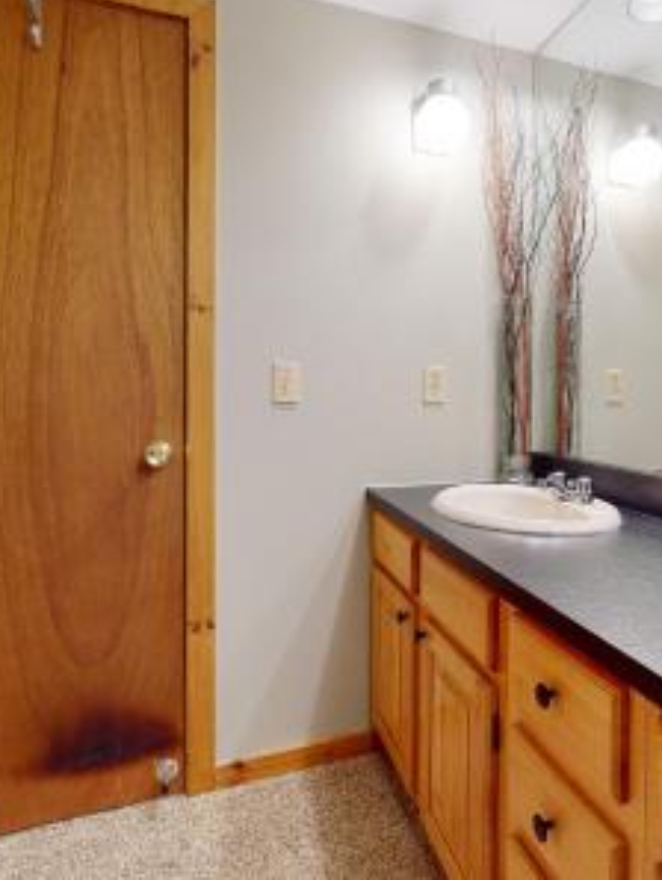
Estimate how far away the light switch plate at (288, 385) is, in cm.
172.4
